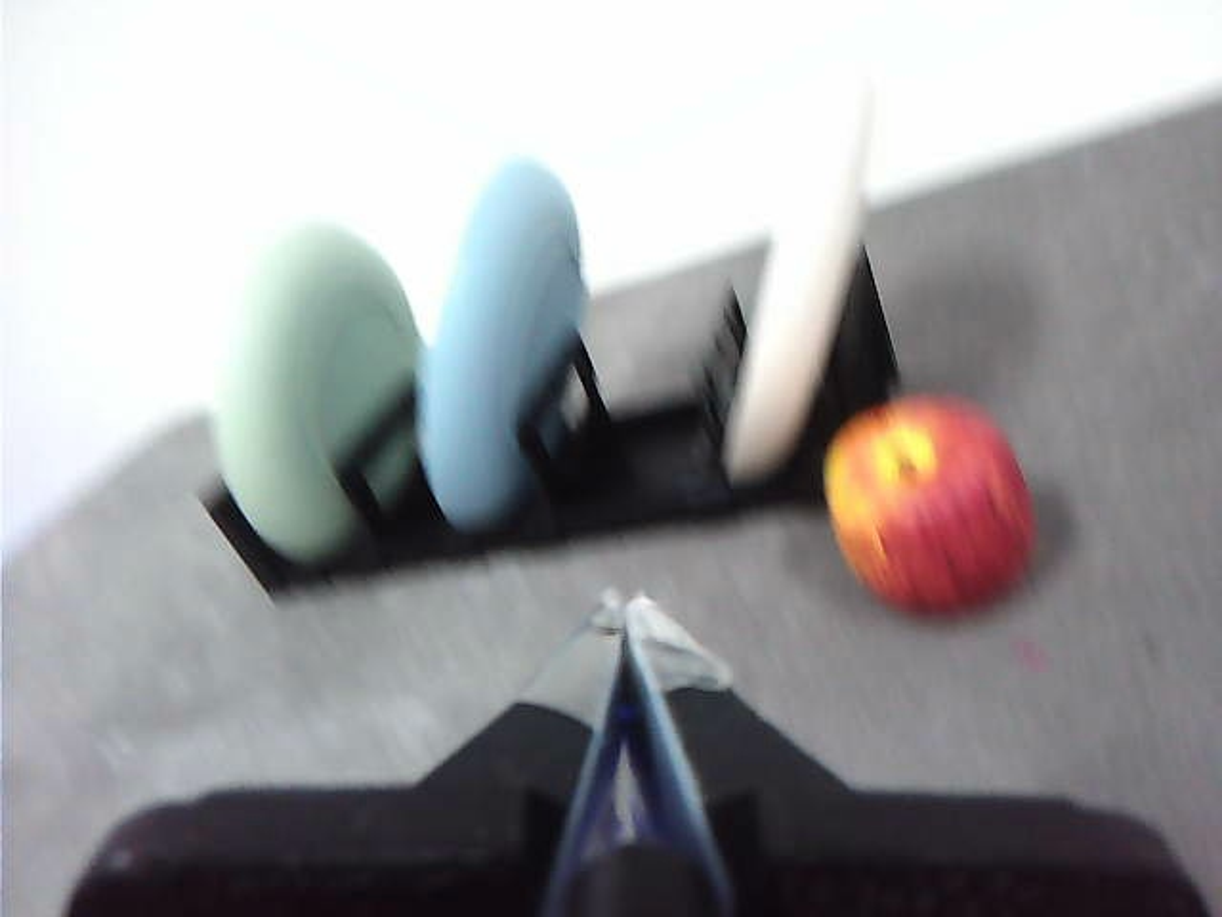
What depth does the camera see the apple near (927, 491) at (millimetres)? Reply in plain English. Seen from the camera, the apple near (927, 491) lies at a depth of 321 millimetres.
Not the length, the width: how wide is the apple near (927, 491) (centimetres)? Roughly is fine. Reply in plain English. Edge to edge, the apple near (927, 491) spans 7 centimetres.
